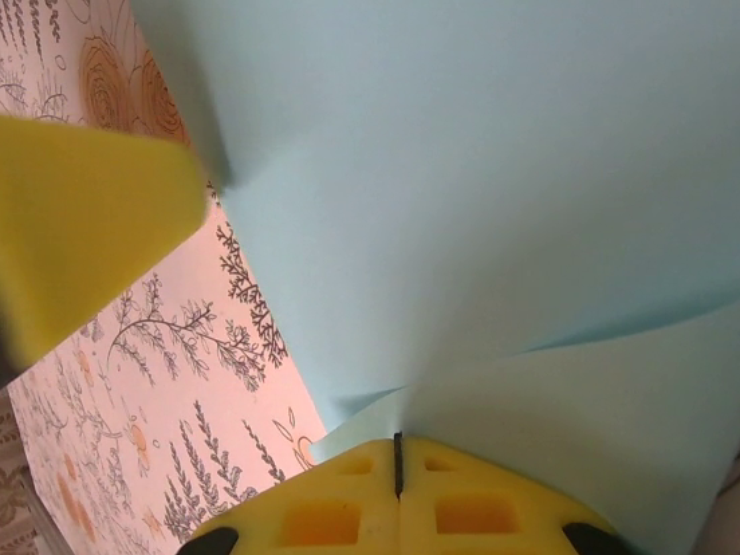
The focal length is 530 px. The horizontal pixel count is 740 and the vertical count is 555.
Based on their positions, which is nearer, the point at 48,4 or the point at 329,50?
the point at 329,50

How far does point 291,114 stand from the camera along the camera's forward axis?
0.308ft

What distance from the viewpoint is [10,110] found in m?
0.237

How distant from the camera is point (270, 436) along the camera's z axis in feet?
0.434

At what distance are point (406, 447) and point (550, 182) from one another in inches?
1.91

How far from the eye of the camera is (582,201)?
60 mm

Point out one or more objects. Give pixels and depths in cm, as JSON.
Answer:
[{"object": "paper", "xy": [496, 145], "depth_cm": 6.6}]

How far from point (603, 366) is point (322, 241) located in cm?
5.4

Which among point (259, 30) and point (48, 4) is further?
point (48, 4)

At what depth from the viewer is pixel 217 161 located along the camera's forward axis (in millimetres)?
117

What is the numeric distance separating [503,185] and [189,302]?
0.106 m

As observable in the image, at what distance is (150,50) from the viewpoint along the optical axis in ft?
0.419

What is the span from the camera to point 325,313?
0.335 feet

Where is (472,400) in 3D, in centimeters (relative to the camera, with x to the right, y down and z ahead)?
(1.5, 1.8, 7.8)

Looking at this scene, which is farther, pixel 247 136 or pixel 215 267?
pixel 215 267

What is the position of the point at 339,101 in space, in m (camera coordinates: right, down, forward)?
(-0.005, -0.029, 0.085)

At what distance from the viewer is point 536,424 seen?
7.1 centimetres

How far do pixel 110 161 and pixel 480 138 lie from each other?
2.16 inches
